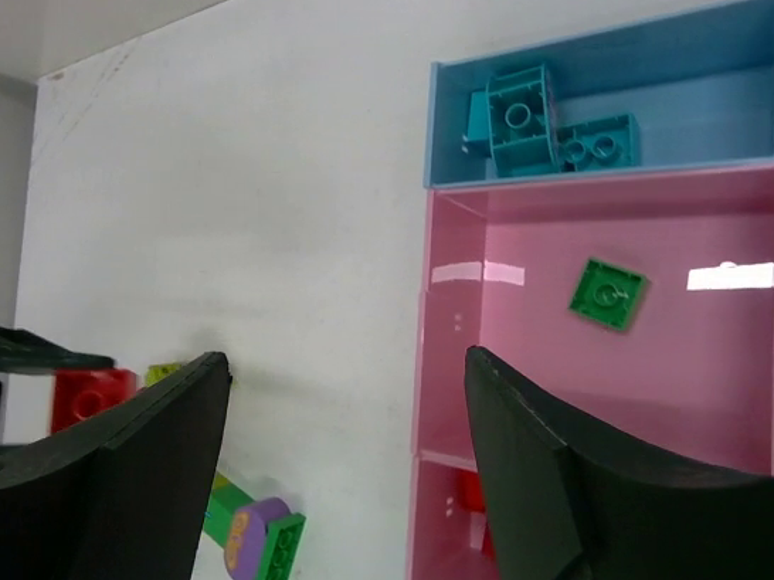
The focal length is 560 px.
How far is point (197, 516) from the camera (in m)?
0.121
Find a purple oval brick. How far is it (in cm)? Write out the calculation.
Position in the image: (244, 546)
Opposite edges: (229, 573), (270, 498)
Size in pixels = sqrt((270 - 229)^2 + (573 - 498)^2) = 85 px
True size: about 6.5 cm
Distance = focal length * true size / size in pixels = 560 * 6.5 / 85 = 42.8 cm
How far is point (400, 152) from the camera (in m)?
0.420
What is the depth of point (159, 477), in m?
0.100
